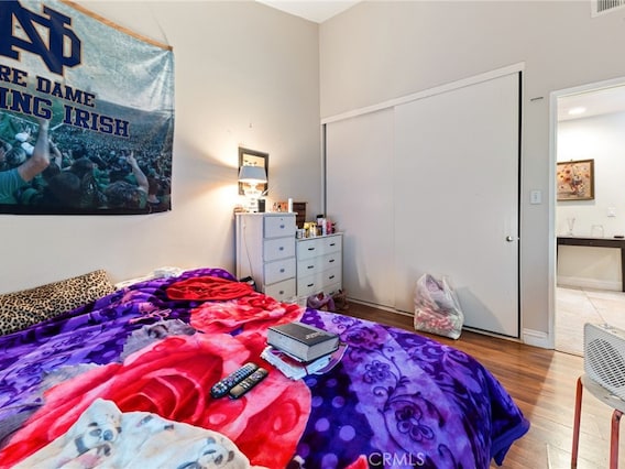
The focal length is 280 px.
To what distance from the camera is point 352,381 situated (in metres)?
0.89

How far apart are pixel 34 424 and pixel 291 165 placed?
3.03 m

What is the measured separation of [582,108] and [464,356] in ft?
14.7

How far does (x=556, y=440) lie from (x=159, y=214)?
2.92m

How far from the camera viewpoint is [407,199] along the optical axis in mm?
3002

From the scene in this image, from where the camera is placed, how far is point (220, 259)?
270cm

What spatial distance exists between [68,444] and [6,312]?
4.12ft

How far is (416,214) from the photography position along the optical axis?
295cm

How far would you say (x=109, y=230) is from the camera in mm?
2009

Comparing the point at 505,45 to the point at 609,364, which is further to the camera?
the point at 505,45

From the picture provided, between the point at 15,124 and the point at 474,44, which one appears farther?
the point at 474,44

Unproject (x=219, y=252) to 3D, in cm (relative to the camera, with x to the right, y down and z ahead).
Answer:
(-90, 18, 269)

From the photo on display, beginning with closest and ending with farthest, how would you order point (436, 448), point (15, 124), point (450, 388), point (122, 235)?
point (436, 448), point (450, 388), point (15, 124), point (122, 235)

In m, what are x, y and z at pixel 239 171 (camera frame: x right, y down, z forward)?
(-0.75, -0.65, 2.83)

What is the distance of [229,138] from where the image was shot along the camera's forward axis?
9.10 feet

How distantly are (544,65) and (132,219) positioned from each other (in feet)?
11.6

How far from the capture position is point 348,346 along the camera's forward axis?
1117mm

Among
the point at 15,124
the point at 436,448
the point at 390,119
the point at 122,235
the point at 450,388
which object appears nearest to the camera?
the point at 436,448

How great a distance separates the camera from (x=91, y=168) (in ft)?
6.29

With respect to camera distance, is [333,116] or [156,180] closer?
[156,180]

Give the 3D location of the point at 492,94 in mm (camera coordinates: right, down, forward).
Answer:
(1629, -1268, 2461)

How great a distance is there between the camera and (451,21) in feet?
8.73

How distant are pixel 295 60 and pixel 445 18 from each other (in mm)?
1689
